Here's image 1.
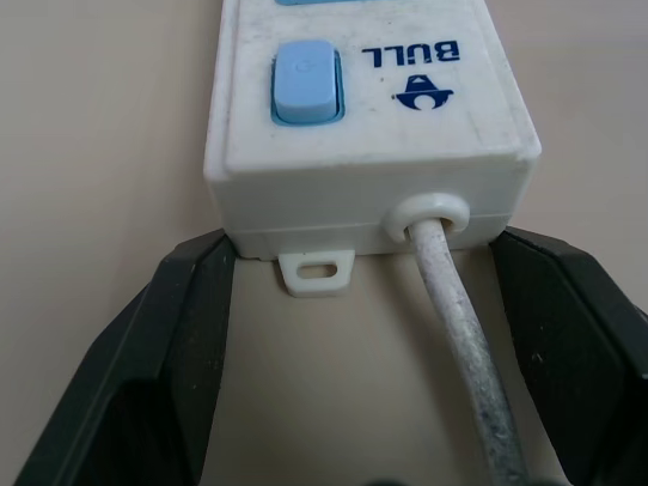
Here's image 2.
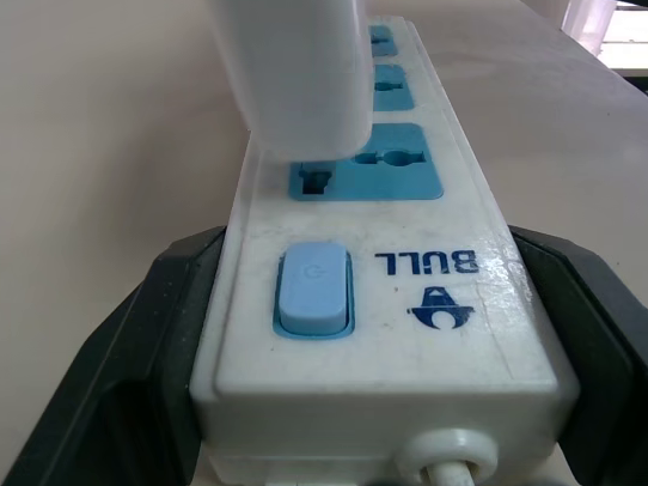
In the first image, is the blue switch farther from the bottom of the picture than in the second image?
yes

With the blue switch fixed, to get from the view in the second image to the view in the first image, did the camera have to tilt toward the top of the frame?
no

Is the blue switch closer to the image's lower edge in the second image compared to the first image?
yes

